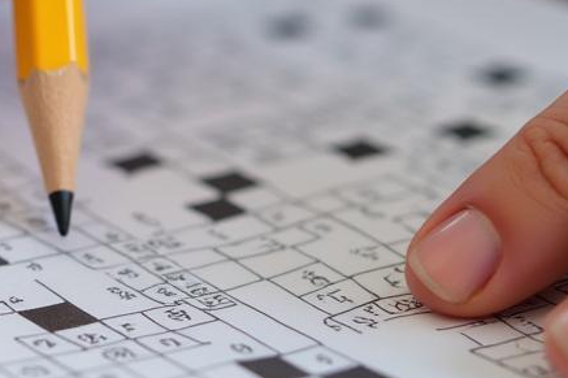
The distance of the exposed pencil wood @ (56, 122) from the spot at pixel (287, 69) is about 6.1 cm.
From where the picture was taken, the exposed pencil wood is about 27.1 cm away.
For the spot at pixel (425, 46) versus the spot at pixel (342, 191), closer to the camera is the spot at pixel (342, 191).
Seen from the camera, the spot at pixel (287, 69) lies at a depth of 32.2 cm.
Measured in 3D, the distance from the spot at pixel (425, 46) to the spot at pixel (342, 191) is 5.2 cm.
